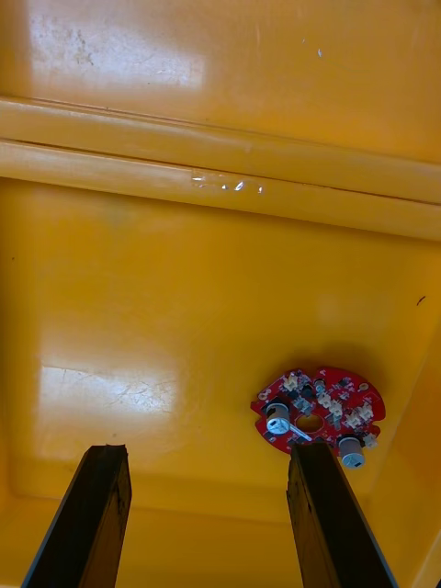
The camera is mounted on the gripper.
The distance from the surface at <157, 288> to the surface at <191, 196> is 9.7 centimetres.
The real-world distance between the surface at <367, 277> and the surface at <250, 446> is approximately 15.8 centimetres.
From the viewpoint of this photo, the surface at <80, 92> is 19.9 centimetres away.
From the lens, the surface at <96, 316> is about 24.6 centimetres away.
